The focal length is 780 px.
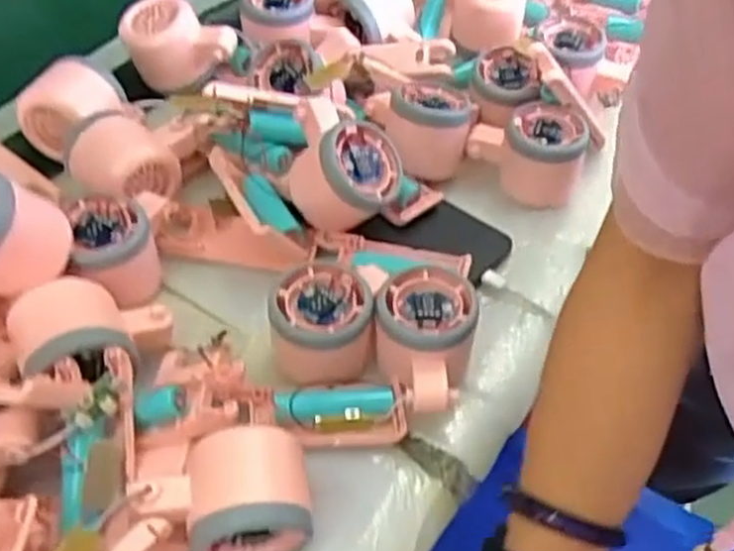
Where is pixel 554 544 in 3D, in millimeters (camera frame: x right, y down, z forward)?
(94, 135, 373)

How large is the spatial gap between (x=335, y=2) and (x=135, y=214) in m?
0.272

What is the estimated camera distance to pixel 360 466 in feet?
1.388

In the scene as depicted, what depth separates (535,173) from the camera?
57.4cm

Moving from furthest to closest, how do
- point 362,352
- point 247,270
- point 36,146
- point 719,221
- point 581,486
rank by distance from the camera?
1. point 36,146
2. point 247,270
3. point 362,352
4. point 581,486
5. point 719,221

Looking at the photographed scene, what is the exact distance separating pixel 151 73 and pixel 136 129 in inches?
4.09

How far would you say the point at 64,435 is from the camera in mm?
378

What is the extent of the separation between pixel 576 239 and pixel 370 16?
256 millimetres

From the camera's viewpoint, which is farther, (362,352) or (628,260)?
(362,352)

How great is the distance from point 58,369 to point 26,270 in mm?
68

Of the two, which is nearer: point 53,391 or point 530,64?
point 53,391

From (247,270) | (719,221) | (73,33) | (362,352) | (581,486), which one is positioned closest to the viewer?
(719,221)

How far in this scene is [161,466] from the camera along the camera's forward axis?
0.397 metres

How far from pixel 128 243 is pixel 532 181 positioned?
0.949 ft

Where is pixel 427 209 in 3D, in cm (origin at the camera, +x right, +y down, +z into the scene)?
(4.2, -4.3, 53.3)

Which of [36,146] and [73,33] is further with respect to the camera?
[73,33]

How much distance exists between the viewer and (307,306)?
0.436 m

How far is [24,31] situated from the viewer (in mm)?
1314

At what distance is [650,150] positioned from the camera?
11.94 inches

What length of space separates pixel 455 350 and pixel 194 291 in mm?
182

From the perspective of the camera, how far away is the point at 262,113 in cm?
54.3

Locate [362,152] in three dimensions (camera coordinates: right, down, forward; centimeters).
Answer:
(-0.2, -7.6, 50.0)

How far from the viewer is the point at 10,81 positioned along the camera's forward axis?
1405 mm
